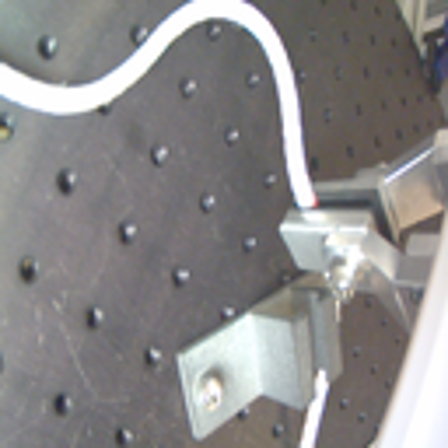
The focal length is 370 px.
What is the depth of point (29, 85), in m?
0.097
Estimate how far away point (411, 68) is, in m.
0.260
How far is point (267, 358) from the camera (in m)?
0.145
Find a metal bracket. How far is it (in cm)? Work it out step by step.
Pixel: (274, 351)
Edge pixels: (187, 409), (339, 322)
Apparent span = √((339 - 187)² + (409 - 322)²) = 175 px
Actual span ≈ 6.7 cm
Distance from the camera = focal length · actual span / apparent span = 370 · 6.7 / 175 = 14.2 cm
